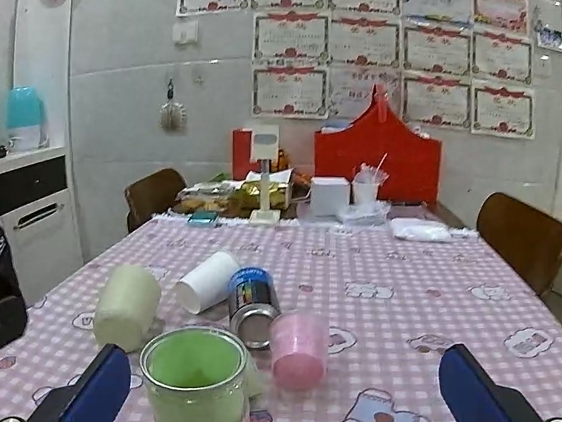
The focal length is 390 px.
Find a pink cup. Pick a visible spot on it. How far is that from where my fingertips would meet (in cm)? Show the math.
Where the fingertips would meet: pixel (287, 346), depth ≈ 12.9 cm
Pink cup: pixel (300, 336), depth ≈ 39.7 cm
Ahead = object depth − fingertip depth = 39.7 − 12.9 = 26.8 cm
Right of the fingertips ≈ 1.6 cm
Down from the fingertips ≈ 6.4 cm
Straight-line distance = √(ahead² + right² + down²) = √(26.8² + 1.6² + 6.4²) = 27.6 cm
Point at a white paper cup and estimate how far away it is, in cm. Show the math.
Pixel: (202, 287)
Edge pixels: (180, 305), (238, 262)
Apparent size = √((238 − 180)² + (305 − 262)²) = 72 px
True size ≈ 10.4 cm
Depth = focal length × true size / apparent size = 390 × 10.4 / 72 = 56.3 cm
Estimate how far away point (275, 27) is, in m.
1.263
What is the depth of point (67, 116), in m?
1.446
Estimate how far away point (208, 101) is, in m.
1.381
